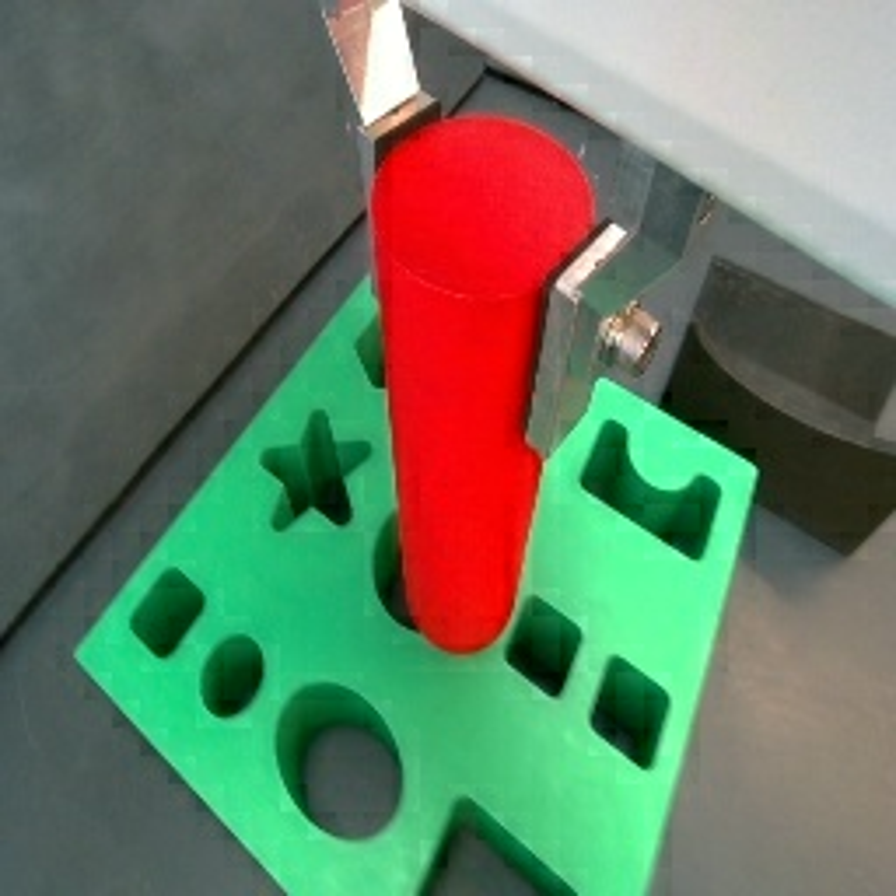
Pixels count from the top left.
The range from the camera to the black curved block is 34.9 cm.
